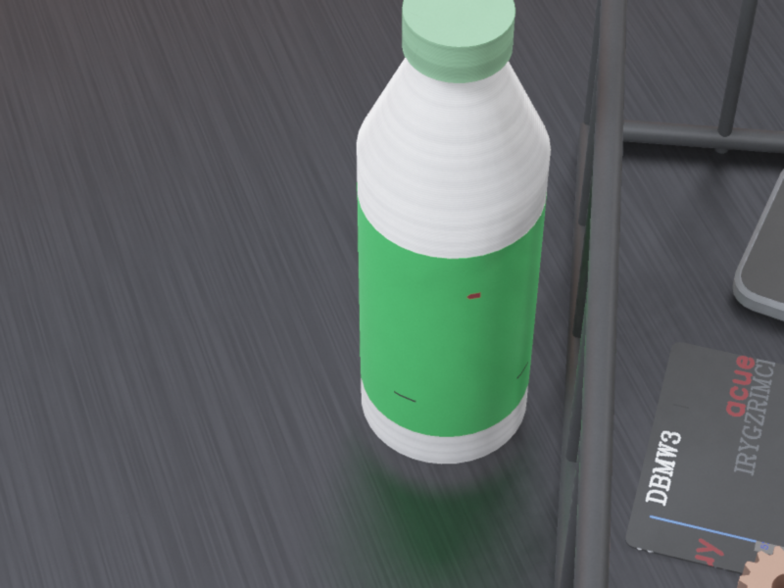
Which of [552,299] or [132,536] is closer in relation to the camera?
[132,536]

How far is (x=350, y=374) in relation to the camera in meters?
0.629

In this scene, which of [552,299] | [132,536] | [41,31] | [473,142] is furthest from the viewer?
[41,31]

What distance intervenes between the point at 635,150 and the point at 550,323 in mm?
92

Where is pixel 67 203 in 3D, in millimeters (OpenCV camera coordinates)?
(-119, -33, 680)

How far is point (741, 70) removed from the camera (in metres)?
0.665

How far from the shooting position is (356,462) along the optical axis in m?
0.606

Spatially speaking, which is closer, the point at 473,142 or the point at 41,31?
the point at 473,142

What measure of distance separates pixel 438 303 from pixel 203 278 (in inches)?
5.49

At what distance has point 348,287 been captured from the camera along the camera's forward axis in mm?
654

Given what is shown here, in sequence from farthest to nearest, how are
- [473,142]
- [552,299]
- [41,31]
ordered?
1. [41,31]
2. [552,299]
3. [473,142]

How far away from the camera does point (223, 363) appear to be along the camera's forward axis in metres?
0.632

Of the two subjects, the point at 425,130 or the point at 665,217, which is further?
the point at 665,217

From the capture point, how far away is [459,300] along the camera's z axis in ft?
1.778

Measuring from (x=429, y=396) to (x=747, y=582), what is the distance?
4.40 inches

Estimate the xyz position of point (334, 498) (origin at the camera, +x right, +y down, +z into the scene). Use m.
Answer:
(-0.018, 0.066, 0.597)

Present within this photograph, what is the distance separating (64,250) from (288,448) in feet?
0.396

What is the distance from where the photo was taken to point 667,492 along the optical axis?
598 millimetres

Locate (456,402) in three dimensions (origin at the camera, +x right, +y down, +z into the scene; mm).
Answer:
(20, 34, 580)

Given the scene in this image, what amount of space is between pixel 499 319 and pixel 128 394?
14.1cm

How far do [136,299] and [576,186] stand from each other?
165 millimetres

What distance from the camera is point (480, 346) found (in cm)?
56.1

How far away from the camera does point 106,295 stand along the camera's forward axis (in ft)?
2.139
